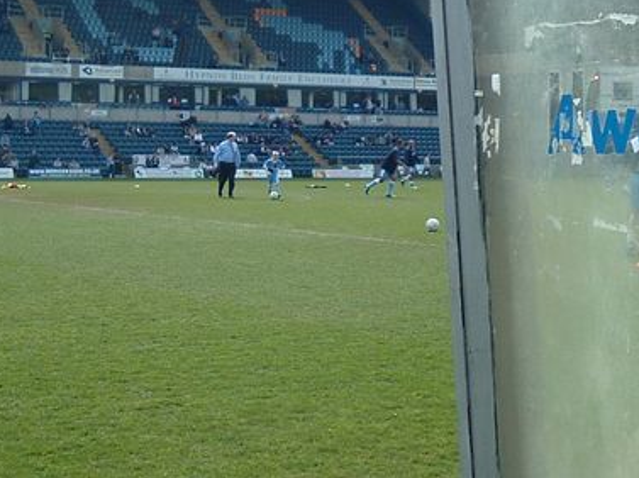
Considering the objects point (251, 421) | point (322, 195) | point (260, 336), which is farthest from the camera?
point (322, 195)

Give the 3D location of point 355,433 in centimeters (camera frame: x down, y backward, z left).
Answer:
(90, -599, -17)

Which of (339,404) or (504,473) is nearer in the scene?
(504,473)

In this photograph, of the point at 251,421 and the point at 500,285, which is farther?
the point at 251,421

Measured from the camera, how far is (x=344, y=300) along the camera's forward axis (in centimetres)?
1075

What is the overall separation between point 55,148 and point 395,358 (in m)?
40.1

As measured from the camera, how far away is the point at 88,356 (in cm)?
820

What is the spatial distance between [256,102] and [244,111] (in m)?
1.65

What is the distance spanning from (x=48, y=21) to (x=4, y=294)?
40.1 meters

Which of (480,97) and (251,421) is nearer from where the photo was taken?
(480,97)

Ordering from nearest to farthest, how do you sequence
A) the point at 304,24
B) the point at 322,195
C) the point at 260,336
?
the point at 260,336 < the point at 322,195 < the point at 304,24

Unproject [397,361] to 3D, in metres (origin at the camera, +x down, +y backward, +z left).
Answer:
(0.76, -7.89, -0.48)

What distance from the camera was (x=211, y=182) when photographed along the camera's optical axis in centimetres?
4074

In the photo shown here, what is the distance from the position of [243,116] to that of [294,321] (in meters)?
41.7

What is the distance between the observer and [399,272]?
12.9m

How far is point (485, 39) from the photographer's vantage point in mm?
2162

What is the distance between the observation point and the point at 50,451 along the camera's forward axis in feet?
19.0

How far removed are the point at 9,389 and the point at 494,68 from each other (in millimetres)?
5546

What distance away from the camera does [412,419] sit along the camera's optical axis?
20.5 feet

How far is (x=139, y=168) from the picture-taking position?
45.3 meters

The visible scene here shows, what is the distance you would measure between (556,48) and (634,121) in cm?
21

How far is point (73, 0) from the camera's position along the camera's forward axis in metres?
51.1

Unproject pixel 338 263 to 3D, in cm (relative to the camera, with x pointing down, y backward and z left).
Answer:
(26, -1375, -20)
